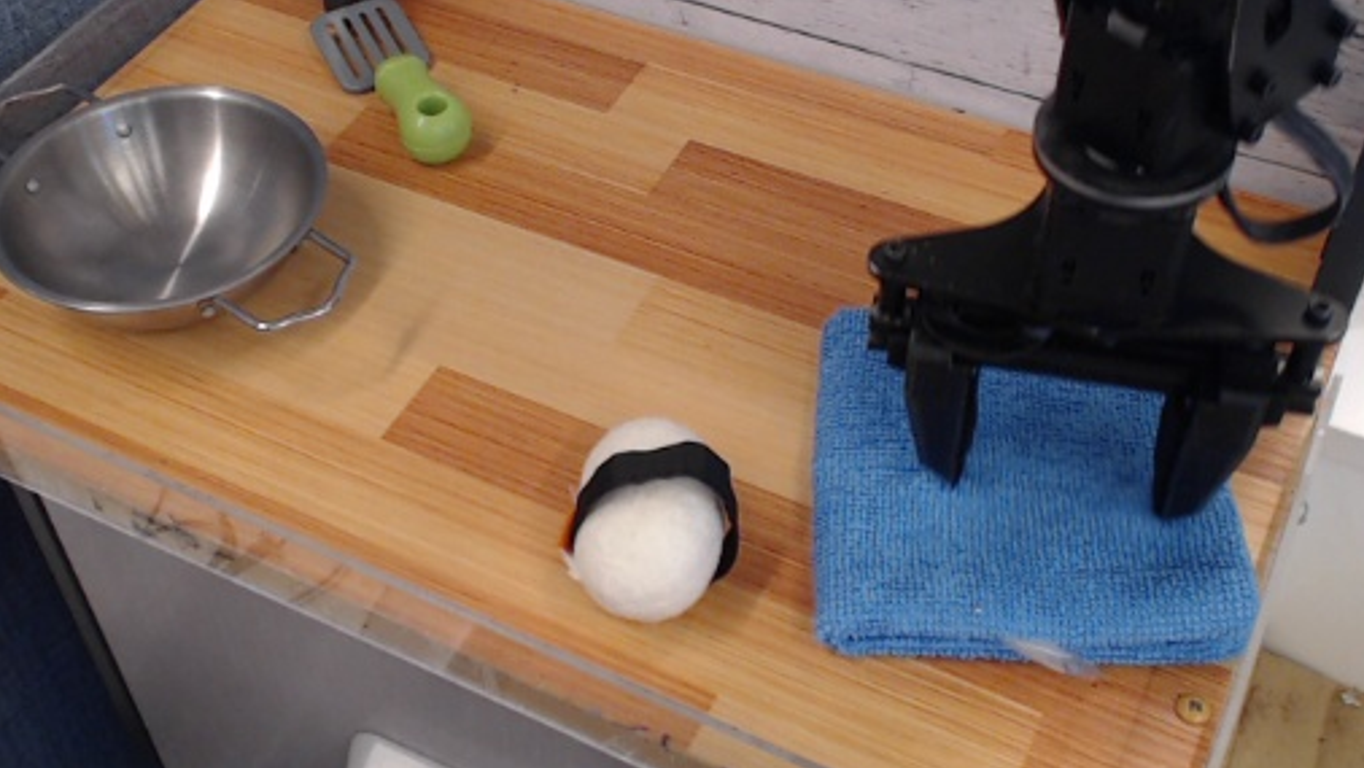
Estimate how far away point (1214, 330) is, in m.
0.36
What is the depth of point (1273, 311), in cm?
36.0
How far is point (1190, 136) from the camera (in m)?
0.32
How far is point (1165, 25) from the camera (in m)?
0.30
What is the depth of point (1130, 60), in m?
0.31
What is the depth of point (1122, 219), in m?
0.34
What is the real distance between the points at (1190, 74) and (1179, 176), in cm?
2.9
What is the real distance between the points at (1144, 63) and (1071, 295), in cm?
6.5
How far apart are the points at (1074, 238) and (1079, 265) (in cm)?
0.8
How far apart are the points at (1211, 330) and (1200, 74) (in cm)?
7.3
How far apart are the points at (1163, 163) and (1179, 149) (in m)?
0.004
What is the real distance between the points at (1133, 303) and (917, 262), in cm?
4.9
